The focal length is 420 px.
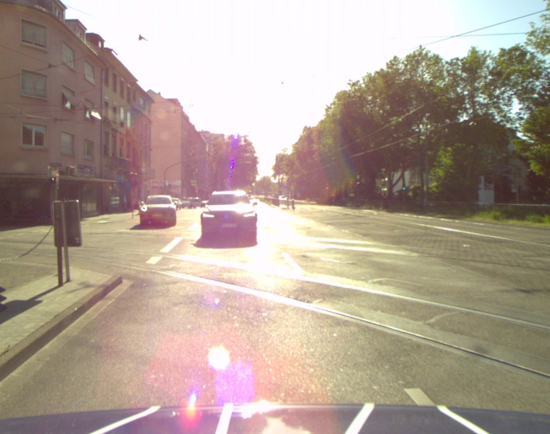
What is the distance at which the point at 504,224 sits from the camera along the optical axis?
2209 centimetres

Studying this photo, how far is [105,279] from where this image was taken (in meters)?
7.76

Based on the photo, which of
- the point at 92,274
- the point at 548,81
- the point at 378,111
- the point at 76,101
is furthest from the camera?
the point at 378,111

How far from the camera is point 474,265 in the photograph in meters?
10.1

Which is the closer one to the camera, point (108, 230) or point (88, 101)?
point (108, 230)

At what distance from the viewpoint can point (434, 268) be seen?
31.8ft

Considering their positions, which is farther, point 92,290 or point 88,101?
point 88,101

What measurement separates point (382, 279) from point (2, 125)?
920 inches

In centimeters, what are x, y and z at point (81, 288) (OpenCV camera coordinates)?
(-323, 118, 659)

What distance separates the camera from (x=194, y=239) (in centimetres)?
1513

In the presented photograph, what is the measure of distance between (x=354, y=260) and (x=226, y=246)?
405 centimetres

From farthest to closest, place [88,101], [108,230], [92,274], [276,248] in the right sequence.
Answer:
[88,101] > [108,230] > [276,248] > [92,274]

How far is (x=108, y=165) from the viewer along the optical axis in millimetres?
34912

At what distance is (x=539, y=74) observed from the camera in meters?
32.6

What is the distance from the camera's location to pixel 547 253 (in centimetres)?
1231

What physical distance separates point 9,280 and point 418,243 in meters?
11.7

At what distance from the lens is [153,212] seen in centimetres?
1979

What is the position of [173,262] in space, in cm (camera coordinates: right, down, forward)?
(-250, 109, 984)

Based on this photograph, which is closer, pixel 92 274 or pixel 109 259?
pixel 92 274

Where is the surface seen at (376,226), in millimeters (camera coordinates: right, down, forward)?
(4998, 421, 22005)

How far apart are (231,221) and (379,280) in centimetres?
678

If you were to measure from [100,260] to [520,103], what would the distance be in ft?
127

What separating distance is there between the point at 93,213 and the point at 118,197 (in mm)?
7801
